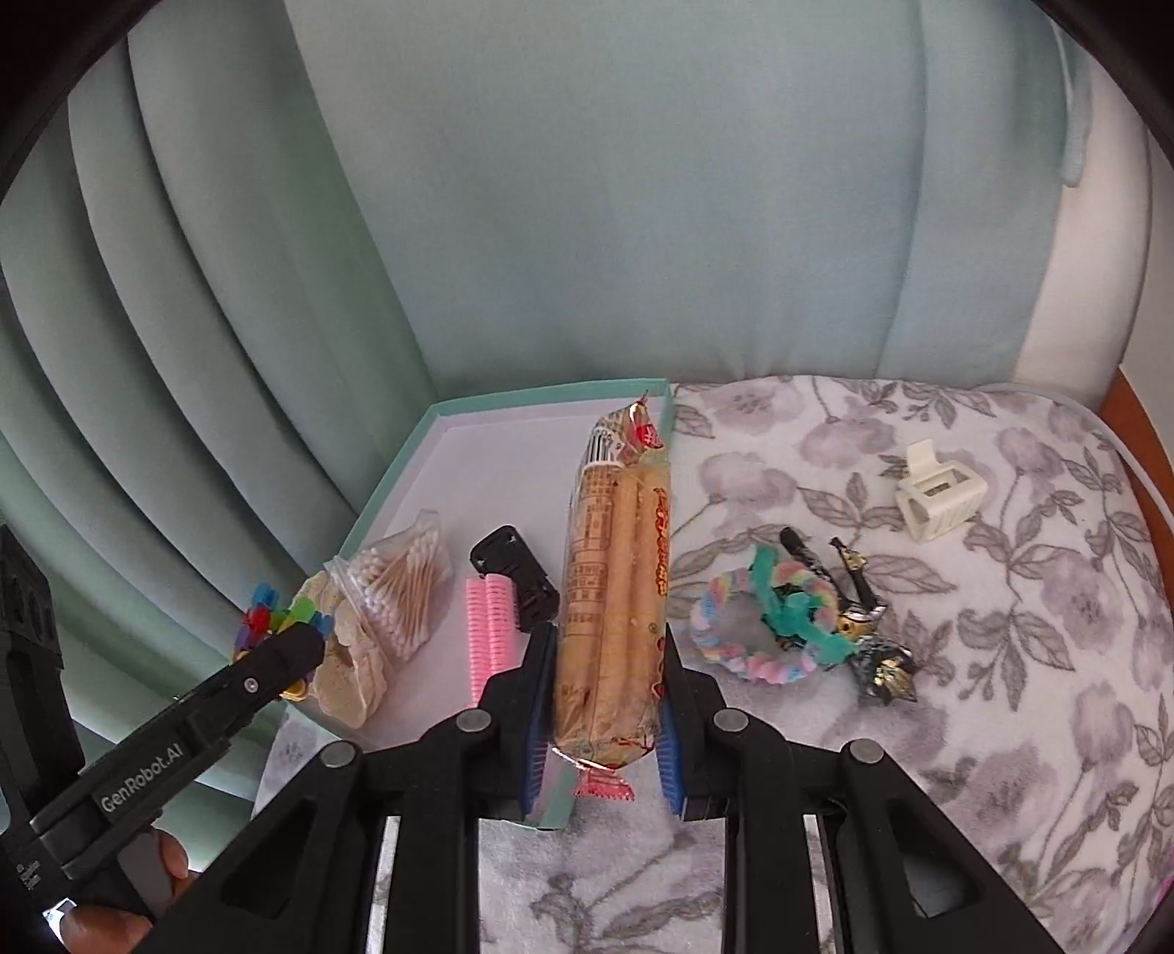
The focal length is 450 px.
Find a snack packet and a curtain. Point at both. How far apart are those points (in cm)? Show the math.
Snack packet: at (613, 580), depth ≈ 9.6 cm
Curtain: at (588, 206), depth ≈ 23.9 cm
Offset in the image plane ≈ 21.2 cm
Depth offset = 23.9 − 9.6 = 14.3 cm
Distance = √(offset in the image plane² + depth offset²) = √(21.2² + 14.3²) = 25.6 cm
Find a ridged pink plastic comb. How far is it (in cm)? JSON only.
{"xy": [482, 634], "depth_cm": 22.0}
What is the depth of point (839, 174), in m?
0.17
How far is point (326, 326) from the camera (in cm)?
28.2
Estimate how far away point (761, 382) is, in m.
0.32
